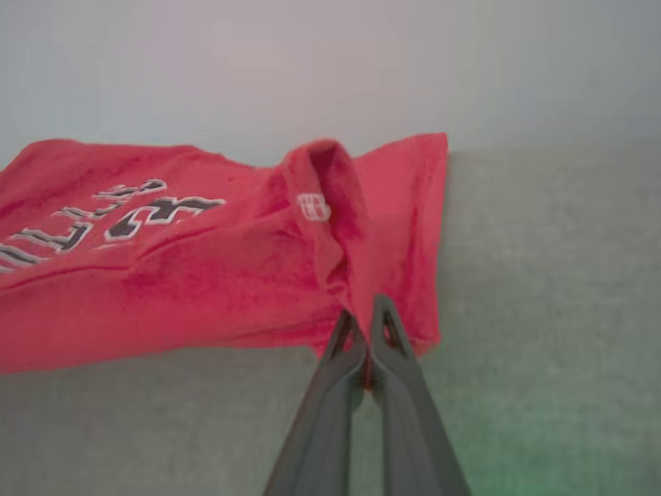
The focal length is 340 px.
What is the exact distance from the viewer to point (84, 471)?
0.492 ft

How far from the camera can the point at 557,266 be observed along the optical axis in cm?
14.7

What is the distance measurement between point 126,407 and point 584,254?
225mm

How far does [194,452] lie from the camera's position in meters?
0.142

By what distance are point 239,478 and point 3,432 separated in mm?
139

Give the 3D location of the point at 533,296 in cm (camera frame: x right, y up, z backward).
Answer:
(8.9, -2.1, -14.1)

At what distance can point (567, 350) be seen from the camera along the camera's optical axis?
0.409 feet

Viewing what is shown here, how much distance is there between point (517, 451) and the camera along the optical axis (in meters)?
0.111

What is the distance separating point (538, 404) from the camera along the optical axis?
11.7cm

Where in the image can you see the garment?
(161, 275)

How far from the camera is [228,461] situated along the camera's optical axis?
13.6 centimetres

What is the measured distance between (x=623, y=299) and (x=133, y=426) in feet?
0.721

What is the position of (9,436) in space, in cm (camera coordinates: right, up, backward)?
(-16.0, -9.4, -17.3)

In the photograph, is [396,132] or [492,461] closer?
[492,461]

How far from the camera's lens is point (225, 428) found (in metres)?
0.144

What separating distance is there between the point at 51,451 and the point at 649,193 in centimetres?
31.6

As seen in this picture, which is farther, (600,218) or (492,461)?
(600,218)

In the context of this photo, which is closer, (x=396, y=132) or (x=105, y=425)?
(x=105, y=425)
